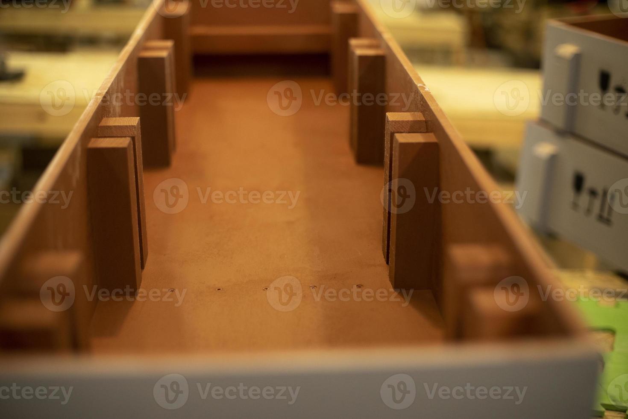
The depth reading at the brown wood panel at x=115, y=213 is eighty-five centimetres.
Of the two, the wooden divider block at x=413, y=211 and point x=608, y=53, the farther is point x=608, y=53.
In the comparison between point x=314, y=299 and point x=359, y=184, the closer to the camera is point x=314, y=299.
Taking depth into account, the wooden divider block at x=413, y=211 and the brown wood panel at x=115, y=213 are twenty-four centimetres apart.
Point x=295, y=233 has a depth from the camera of ninety-nine centimetres.
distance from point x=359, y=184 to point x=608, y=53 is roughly thirty-four centimetres
